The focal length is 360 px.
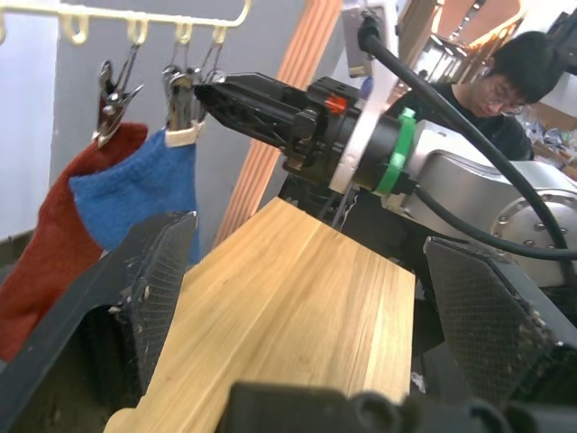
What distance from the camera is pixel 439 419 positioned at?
4.8 centimetres

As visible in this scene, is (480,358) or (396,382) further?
(396,382)

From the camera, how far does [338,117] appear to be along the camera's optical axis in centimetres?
20.8

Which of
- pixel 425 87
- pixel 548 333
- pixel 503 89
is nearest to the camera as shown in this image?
pixel 548 333

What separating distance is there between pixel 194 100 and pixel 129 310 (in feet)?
0.594

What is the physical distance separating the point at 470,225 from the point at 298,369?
26.2 cm

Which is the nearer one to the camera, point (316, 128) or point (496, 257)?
point (496, 257)

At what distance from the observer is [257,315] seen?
1.440ft

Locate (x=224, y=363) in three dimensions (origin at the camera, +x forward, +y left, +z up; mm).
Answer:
(364, 65, -150)

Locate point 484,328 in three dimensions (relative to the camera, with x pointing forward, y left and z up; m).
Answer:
(0.078, -0.043, -0.024)

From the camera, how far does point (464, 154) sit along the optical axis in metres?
0.209

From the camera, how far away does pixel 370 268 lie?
0.607 metres

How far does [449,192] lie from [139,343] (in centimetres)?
19.7

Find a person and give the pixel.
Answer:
[491,69]

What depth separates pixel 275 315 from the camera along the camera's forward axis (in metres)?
0.449

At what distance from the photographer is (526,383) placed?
0.065m

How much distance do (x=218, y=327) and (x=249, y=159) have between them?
320mm

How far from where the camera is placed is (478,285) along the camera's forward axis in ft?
0.264
